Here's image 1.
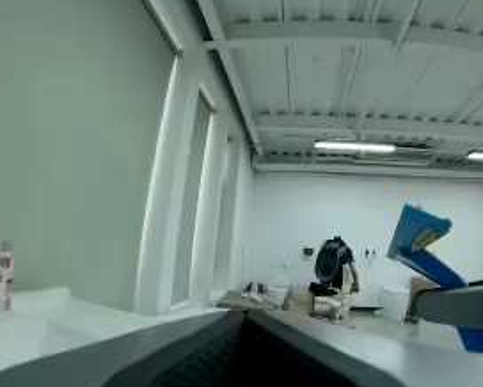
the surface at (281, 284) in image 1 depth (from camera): 3.79 metres
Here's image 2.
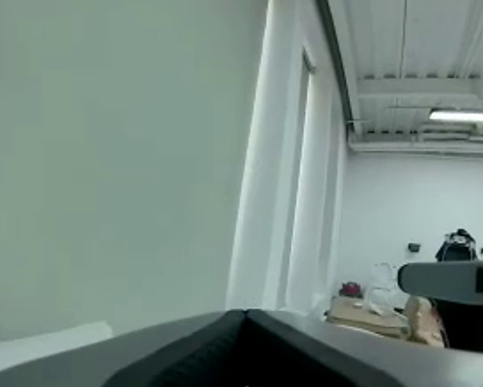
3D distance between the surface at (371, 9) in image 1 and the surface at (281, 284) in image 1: 3.48 metres
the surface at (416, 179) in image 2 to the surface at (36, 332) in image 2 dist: 3.96 metres
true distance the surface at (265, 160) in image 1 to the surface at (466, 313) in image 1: 4.24 metres
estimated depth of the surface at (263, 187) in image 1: 4.42 metres
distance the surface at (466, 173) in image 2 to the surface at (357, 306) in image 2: 2.73 metres
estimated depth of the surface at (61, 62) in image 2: 0.44 metres
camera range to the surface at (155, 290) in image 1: 1.64 metres
